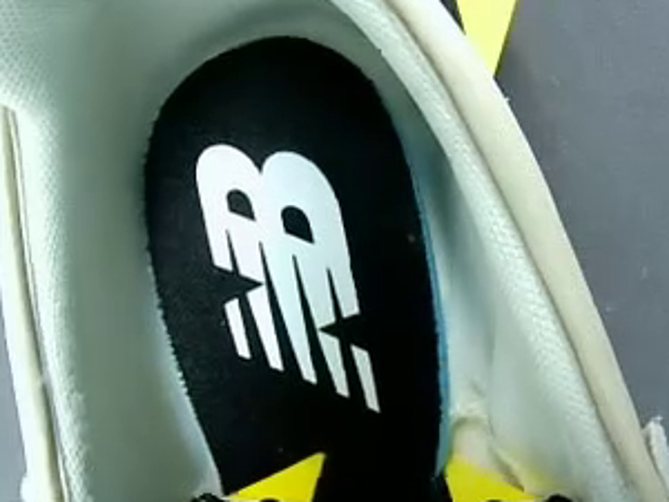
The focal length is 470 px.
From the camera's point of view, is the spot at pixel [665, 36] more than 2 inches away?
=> Yes
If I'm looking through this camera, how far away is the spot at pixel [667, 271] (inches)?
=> 4.2
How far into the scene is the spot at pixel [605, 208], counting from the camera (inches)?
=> 4.4
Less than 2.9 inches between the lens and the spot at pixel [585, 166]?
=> No
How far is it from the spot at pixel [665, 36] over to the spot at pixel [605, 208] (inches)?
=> 2.4
